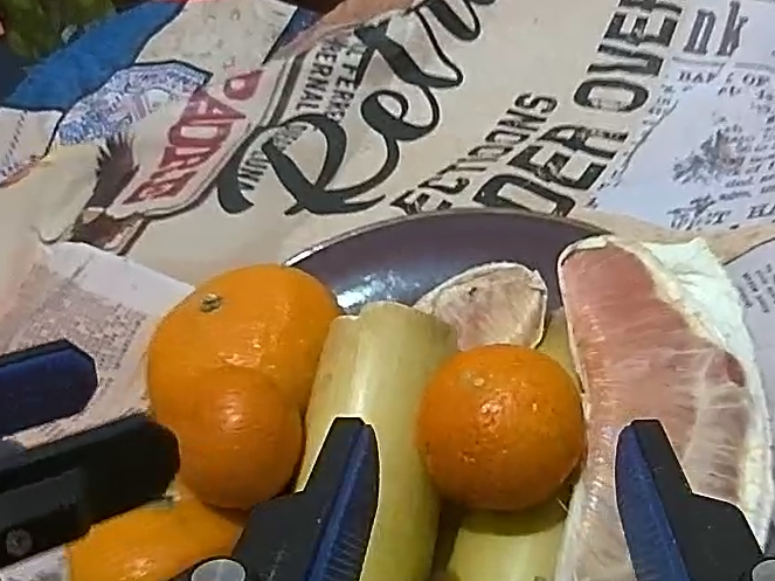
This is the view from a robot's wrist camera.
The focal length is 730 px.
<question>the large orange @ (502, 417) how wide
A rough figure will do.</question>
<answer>That'd be about 0.04 m.</answer>
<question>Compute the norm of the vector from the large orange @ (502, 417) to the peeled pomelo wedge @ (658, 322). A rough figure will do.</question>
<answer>approx 0.05 m</answer>
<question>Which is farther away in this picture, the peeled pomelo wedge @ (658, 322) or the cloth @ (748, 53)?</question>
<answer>It's the cloth.</answer>
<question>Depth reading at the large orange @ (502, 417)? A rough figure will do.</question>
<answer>It's about 0.15 m away.</answer>
